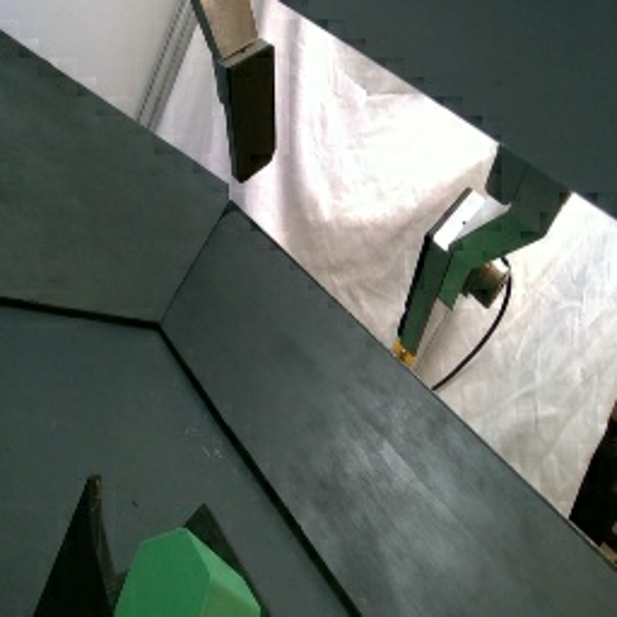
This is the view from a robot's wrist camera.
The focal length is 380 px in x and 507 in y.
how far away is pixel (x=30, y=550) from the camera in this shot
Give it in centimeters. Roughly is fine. 22cm
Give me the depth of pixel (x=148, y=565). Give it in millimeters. 159mm
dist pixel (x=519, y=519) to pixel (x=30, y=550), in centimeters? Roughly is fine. 41cm
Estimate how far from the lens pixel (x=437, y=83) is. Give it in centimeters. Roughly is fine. 8cm
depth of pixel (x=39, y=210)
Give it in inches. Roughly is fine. 15in
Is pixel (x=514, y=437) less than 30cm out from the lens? no
